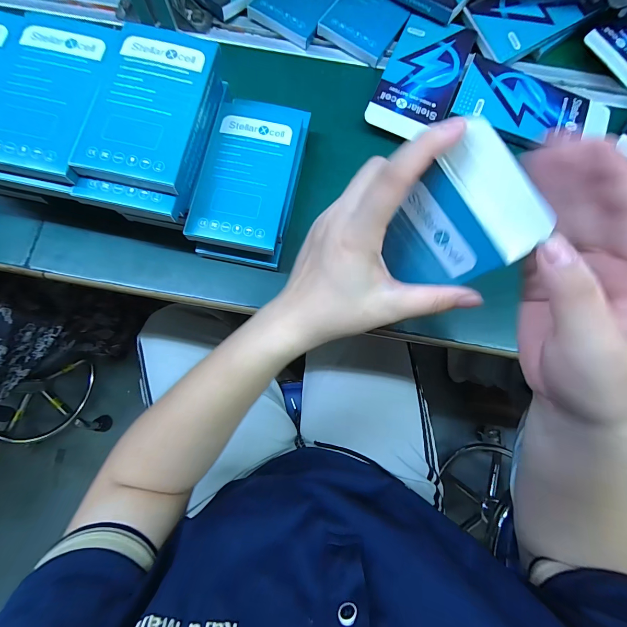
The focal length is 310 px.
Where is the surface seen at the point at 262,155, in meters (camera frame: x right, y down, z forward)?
(-0.046, -0.142, 0.275)

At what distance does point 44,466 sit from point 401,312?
1.256 m

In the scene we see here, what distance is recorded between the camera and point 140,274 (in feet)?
0.958

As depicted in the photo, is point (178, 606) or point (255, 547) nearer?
point (178, 606)

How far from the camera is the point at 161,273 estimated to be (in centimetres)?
29.2

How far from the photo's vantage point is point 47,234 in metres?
0.301

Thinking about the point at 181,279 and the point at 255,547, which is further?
the point at 181,279

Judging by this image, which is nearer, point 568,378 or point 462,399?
point 568,378

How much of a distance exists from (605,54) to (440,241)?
0.376m

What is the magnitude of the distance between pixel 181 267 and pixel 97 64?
0.548 feet

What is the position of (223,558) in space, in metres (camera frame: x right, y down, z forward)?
(-0.062, 0.170, 0.213)

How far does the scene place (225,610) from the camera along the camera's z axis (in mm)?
183

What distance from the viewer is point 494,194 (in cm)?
17.1

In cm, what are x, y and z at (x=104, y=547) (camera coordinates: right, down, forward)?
(-14.0, 15.7, 20.5)

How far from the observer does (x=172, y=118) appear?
23.5 centimetres

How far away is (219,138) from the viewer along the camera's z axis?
278 mm

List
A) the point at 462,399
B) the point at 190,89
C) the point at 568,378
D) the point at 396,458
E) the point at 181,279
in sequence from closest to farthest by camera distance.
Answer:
the point at 568,378
the point at 190,89
the point at 181,279
the point at 396,458
the point at 462,399

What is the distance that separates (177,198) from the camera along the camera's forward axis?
0.240 meters

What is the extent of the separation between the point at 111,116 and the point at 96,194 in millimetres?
60

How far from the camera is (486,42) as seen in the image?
13.40 inches

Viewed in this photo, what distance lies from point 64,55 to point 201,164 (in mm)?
126

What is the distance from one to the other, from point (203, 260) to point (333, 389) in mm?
302

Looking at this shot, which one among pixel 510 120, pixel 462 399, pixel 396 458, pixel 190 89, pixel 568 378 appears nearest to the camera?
pixel 568 378
